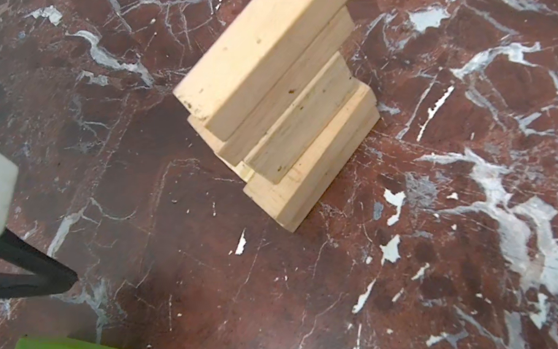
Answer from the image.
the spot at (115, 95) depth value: 0.323 meters
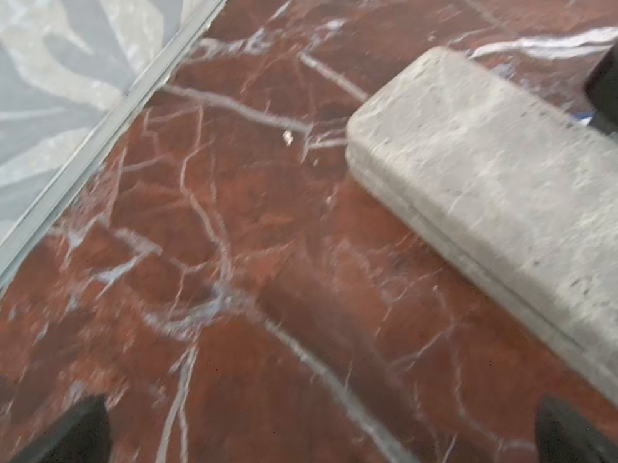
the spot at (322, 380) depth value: 0.170 meters
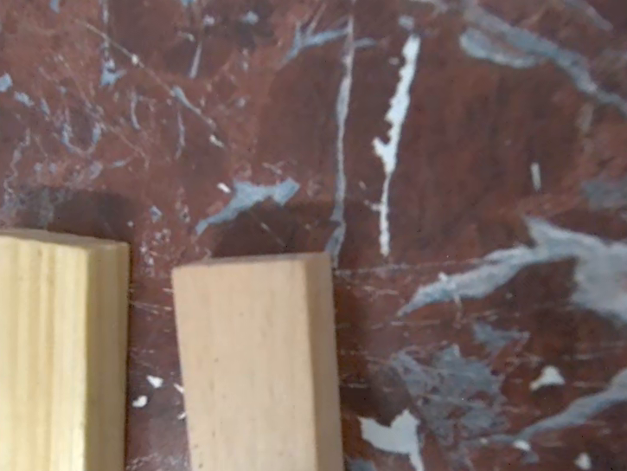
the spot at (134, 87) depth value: 0.118 meters
